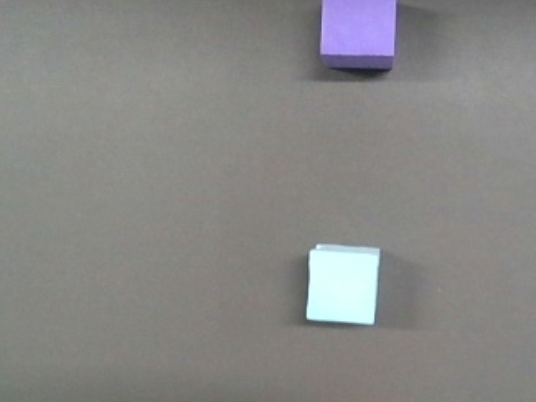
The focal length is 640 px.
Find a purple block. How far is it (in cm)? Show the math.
Pixel: (358, 10)
Opposite edges: (322, 24), (395, 26)
Apparent size = √((395 - 322)² + (26 - 24)²) = 73 px
Physical size ≈ 6.0 cm
Distance = focal length · physical size / apparent size = 640 · 6.0 / 73 = 52.6 cm
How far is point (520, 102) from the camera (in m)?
0.58
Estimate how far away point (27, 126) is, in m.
0.62
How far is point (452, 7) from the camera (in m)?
0.57
